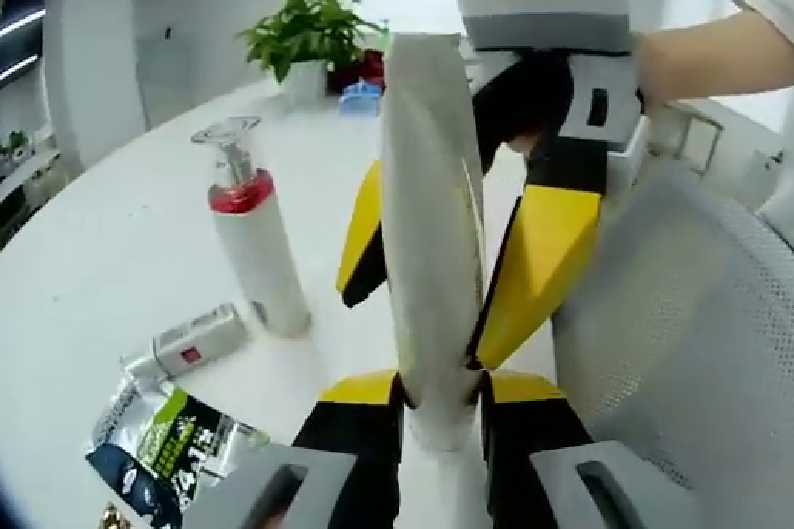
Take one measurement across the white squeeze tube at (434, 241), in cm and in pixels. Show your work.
Physical size ≈ 2.4 cm
Edges: (385, 243), (483, 240)
Apparent size = √((483 − 385)² + (243 − 240)²) = 98 px
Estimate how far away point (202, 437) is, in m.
0.149
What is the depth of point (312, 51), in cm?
68.6
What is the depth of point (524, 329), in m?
0.079
